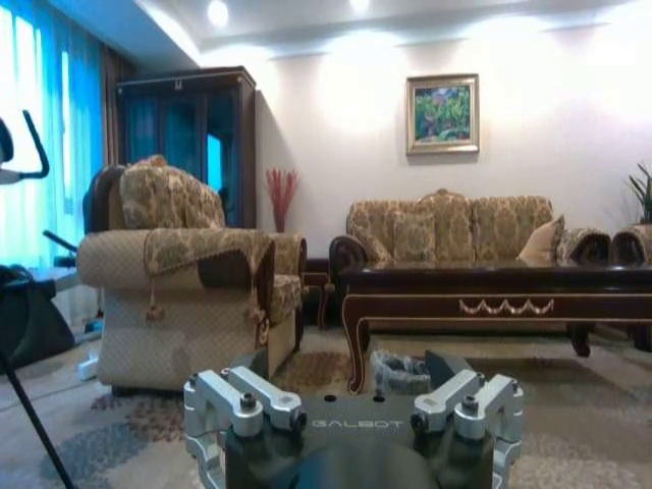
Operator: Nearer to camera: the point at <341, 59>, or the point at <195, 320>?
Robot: point at <195, 320>
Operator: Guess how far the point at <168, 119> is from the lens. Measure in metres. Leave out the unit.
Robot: 3.74
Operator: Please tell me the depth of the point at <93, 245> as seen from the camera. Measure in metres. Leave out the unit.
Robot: 1.66
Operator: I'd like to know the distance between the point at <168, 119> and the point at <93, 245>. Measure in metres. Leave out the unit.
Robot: 2.43
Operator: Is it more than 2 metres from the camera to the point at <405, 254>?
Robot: yep
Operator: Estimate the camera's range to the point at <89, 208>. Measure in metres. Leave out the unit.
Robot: 1.73
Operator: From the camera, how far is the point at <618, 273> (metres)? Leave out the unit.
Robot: 1.56
